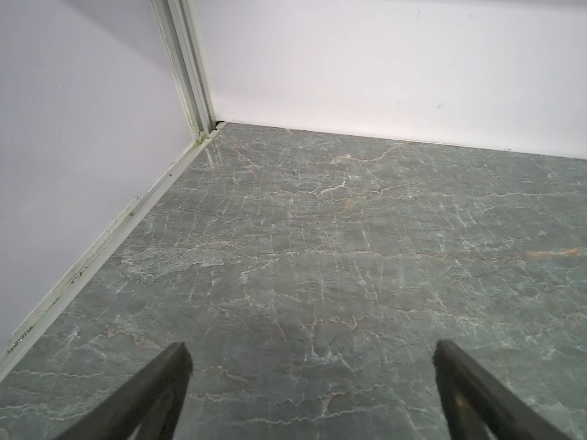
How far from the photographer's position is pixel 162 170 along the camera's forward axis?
40.6cm

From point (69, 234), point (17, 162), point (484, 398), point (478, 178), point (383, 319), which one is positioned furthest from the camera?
point (478, 178)

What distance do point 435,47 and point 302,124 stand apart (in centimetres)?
21.7

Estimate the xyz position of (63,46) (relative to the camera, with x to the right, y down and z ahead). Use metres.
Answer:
(-0.229, -0.162, 0.256)

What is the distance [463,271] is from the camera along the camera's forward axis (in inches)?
8.72

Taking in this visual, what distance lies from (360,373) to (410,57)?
0.378m

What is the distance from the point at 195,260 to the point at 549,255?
0.344 m

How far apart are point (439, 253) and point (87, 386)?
29.8 centimetres

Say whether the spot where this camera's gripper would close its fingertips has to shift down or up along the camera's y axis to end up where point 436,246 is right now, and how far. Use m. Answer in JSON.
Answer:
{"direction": "up", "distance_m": 0.025}

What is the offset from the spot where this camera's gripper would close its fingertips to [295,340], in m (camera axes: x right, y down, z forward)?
(-0.004, 0.036, 0.093)

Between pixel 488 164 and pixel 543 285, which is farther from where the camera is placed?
pixel 488 164

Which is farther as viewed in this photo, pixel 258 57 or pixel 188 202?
pixel 258 57

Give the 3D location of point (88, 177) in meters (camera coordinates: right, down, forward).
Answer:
(-0.235, -0.046, 0.298)

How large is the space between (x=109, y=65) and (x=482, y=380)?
16.44 inches

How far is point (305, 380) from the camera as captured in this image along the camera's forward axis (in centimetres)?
17.1

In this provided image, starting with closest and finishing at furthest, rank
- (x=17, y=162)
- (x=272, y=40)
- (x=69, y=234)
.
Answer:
(x=17, y=162)
(x=69, y=234)
(x=272, y=40)

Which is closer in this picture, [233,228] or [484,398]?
[484,398]

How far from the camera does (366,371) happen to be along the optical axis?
0.565 ft

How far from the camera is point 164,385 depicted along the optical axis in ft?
0.275

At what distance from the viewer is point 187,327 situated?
199 millimetres

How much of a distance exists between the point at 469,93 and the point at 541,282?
270 mm

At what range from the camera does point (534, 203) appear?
0.916 feet

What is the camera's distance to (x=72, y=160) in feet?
0.913

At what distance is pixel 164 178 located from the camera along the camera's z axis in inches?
16.01

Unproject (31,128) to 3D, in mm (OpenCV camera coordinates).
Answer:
(-243, -80, 242)

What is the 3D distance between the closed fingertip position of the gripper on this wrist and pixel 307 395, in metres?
0.091

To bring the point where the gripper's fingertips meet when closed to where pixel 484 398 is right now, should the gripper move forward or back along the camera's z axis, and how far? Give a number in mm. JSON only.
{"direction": "back", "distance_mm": 28}
